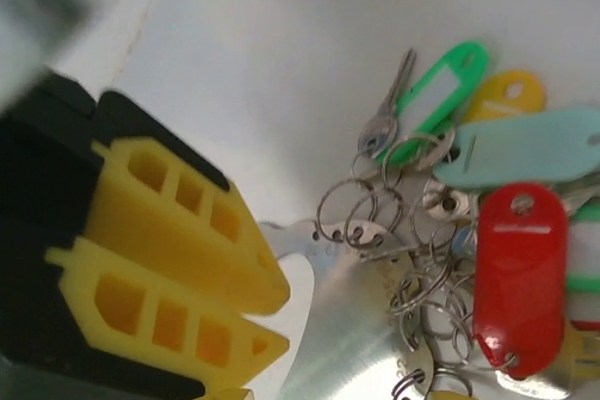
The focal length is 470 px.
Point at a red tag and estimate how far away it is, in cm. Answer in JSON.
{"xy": [523, 226], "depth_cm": 11.8}
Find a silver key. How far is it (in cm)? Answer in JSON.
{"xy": [379, 130], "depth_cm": 16.7}
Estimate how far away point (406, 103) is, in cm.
16.2
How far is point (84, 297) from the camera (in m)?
0.083
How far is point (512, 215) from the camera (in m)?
0.120
